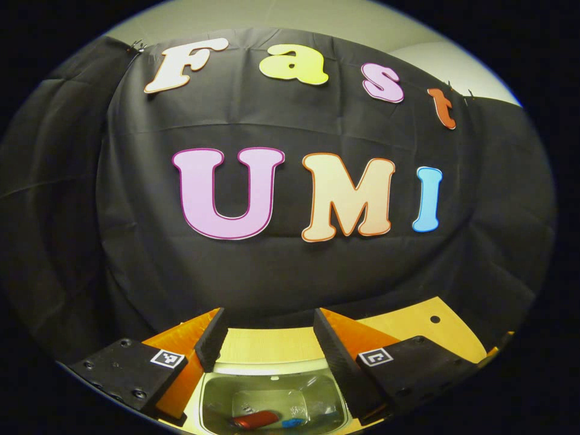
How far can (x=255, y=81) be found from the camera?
418 mm

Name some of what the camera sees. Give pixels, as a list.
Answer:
- red pop can (257,418)

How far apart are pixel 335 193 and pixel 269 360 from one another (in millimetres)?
591

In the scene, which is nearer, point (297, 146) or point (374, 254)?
point (297, 146)

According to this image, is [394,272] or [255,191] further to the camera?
[394,272]

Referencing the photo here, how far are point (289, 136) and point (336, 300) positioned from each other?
679mm

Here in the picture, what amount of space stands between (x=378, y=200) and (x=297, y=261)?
0.34 m

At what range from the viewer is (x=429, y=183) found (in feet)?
1.88

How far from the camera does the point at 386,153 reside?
0.54 meters

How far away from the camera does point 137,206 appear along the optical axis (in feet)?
1.48

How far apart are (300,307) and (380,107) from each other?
0.88 meters

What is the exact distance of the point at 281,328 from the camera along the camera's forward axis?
68.8 cm

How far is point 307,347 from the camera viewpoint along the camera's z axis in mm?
459

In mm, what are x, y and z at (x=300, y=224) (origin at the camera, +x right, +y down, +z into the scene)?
(30, 22, 542)

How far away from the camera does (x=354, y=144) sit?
51.7cm

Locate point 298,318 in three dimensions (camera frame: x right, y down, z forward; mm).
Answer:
(47, 467, 679)

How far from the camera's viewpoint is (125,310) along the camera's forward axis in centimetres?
46.6

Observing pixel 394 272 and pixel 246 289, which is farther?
pixel 394 272
